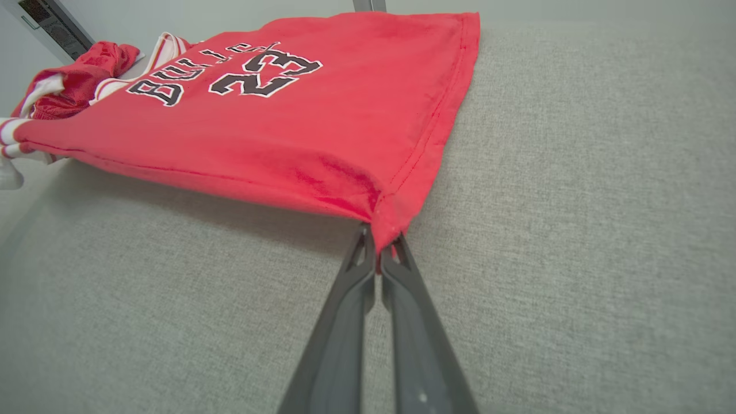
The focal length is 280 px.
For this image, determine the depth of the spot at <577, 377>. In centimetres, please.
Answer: 11.7 cm
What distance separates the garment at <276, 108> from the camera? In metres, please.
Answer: 0.222 m
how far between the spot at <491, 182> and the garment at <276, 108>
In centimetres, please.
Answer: 16.6 cm
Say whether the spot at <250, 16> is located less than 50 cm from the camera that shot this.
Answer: no
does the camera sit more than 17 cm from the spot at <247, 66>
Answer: yes
